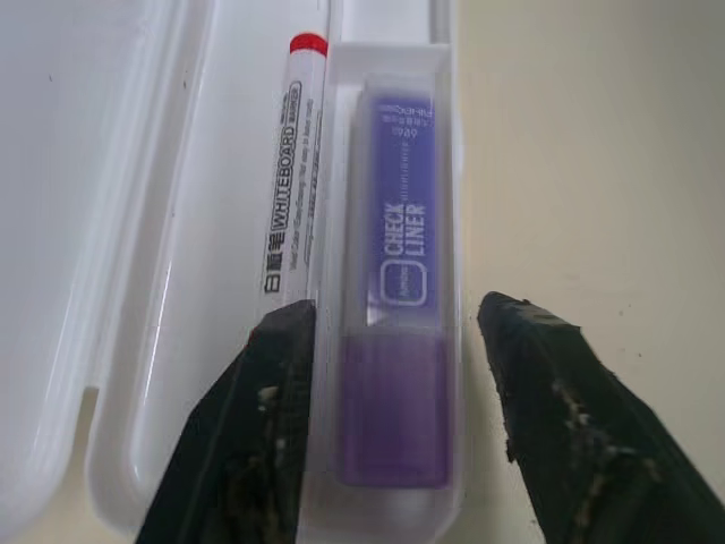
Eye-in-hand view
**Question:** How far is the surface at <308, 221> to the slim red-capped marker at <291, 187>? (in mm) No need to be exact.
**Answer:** Estimated: 11 mm.

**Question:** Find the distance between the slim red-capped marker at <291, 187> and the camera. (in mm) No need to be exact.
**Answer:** Roughly 119 mm from the viewpoint.

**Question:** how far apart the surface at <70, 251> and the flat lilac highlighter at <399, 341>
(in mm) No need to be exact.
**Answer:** About 95 mm.

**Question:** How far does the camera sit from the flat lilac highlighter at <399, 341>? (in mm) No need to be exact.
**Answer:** 103 mm.

